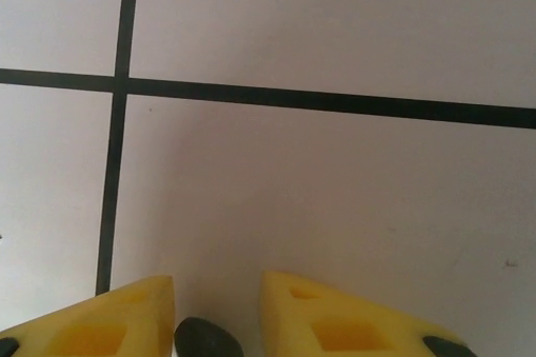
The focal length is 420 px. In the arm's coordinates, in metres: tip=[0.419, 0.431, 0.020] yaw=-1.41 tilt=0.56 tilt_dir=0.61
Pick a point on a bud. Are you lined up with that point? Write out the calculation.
Bud: at (209, 354)
Spot straight below the gripper: (220, 291)
Error right in the picture: about -0.001 m
Error up in the picture: about -0.012 m
Picture right, in the arm's axes = (cos(yaw), sin(yaw)) = (cos(-1.41), sin(-1.41)) = (0.160, -0.987)
Picture up, in the arm's axes = (-sin(yaw), cos(yaw)) = (0.987, 0.160)
Move = error right * picture right + error up * picture up = -0.001 * (0.160, -0.987) + (-0.012) * (0.987, 0.160) = (-0.012, -0.001) m
Target = tip + move = (0.419, 0.431) + (-0.012, -0.001) = (0.407, 0.430) m
Length of the move = sqrt((-0.012)^2 + (-0.001)^2) = 0.012 m
Lined up (within 0.02 m)? 0.012 < 0.02, so yes
